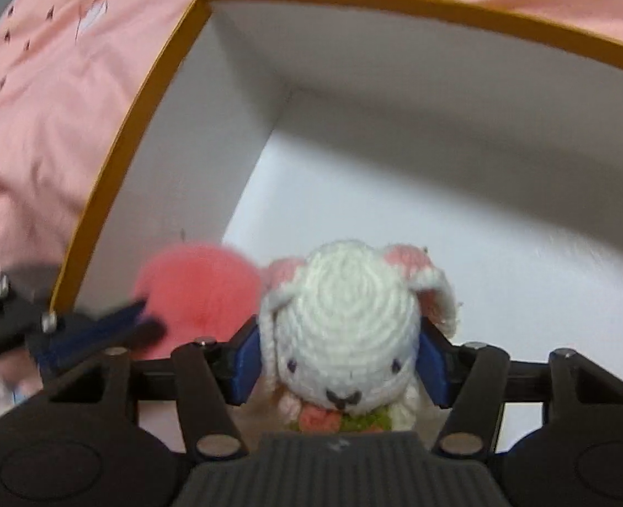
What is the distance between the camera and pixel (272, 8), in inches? approx. 7.0in
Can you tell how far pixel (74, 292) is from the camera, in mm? approx. 202mm
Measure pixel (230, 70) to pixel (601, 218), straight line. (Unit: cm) approx. 23.5cm
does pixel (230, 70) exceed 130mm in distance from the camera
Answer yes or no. yes
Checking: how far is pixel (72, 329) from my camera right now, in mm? approx. 151mm
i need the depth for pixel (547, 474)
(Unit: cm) approx. 4.7cm
